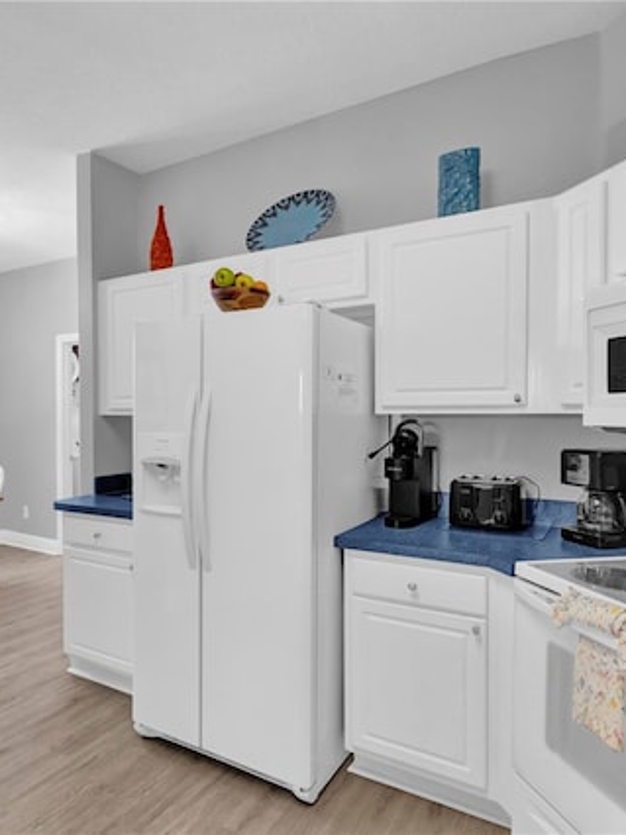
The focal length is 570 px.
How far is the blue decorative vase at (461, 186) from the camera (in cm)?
227.3
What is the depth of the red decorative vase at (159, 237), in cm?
309.6
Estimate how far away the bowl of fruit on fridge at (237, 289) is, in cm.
232.4
